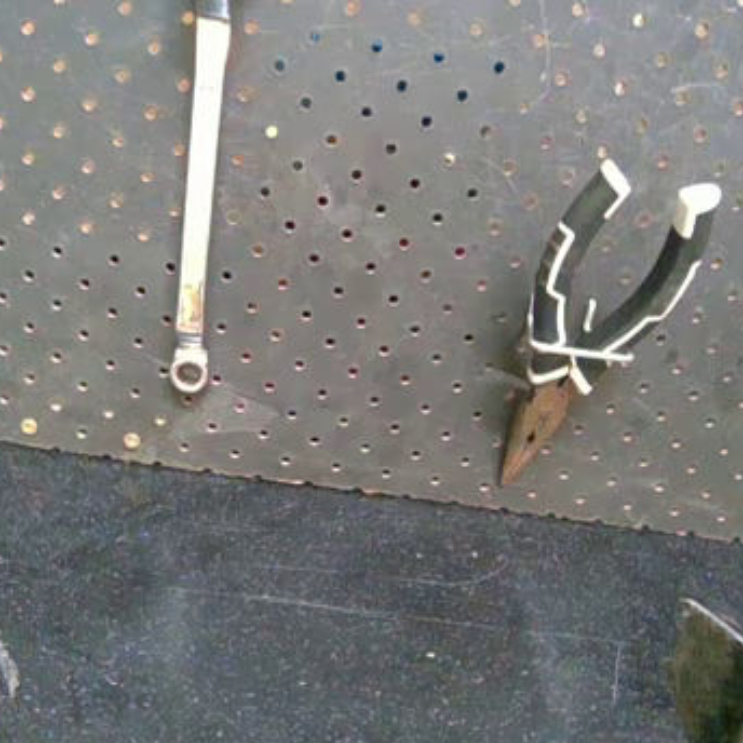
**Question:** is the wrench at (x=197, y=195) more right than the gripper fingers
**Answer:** nope

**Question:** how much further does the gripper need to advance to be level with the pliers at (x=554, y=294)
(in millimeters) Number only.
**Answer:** 205

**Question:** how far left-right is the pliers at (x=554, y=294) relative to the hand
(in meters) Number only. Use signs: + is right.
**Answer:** +0.083

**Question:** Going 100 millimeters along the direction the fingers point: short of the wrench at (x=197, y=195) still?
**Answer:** yep

